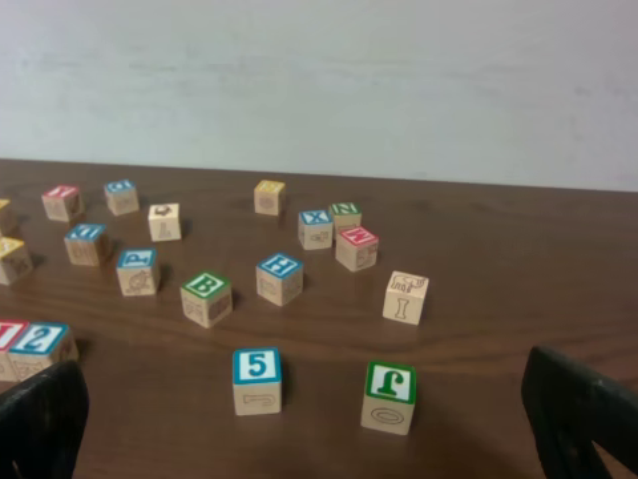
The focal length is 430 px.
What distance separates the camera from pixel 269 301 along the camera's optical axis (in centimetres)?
37.5

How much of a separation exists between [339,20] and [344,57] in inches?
1.69

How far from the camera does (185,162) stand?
24.50 inches

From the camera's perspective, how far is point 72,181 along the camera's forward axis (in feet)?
1.879

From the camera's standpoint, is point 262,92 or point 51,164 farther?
point 51,164

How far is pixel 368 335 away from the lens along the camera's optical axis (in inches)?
13.61

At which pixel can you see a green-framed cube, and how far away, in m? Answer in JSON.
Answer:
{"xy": [387, 397], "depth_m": 0.260}

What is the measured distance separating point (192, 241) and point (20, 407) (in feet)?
1.288

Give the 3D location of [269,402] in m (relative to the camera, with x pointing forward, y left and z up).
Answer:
(0.272, 0.032, -0.103)

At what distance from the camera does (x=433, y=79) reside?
0.550 meters

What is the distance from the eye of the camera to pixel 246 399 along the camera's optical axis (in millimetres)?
269

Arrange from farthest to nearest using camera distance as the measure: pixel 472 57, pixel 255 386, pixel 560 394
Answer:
pixel 472 57 > pixel 255 386 > pixel 560 394

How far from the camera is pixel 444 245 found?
46.8cm

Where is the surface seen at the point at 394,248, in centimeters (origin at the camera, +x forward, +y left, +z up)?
(46.1, -7.8, -0.9)

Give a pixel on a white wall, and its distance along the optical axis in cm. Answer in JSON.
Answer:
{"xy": [299, 80], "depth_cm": 55.7}

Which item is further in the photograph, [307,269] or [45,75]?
[45,75]

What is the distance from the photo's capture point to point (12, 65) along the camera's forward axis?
56.4 centimetres

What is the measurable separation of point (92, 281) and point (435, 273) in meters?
0.324

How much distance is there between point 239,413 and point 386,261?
0.219m
